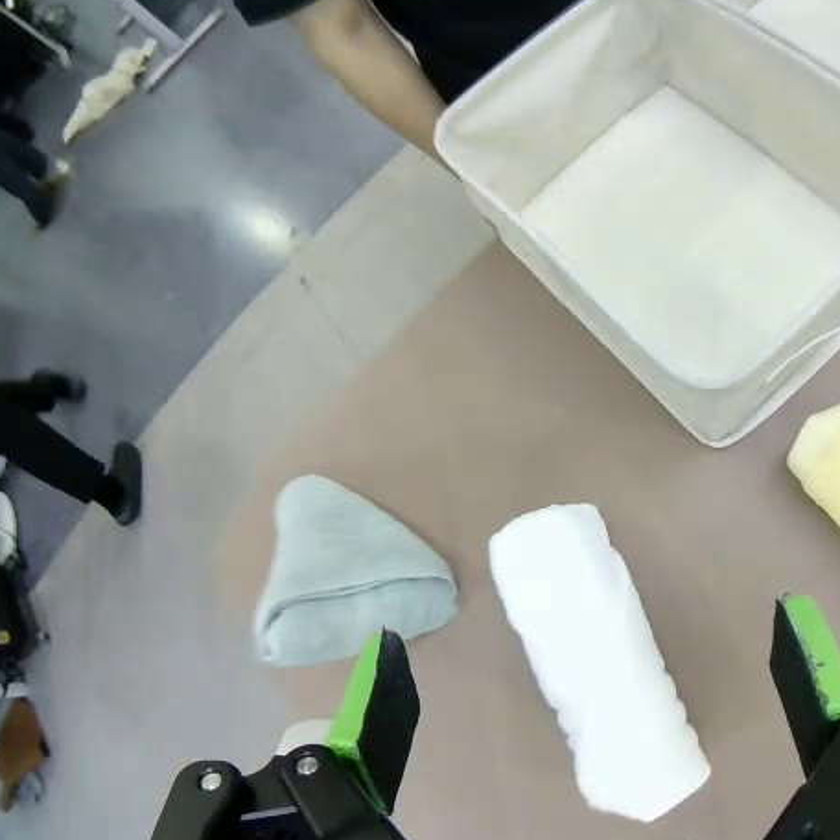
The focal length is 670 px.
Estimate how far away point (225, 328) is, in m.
1.871
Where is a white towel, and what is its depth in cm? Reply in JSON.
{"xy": [564, 584], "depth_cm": 42.1}
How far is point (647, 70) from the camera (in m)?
0.501
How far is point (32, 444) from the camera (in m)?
1.485
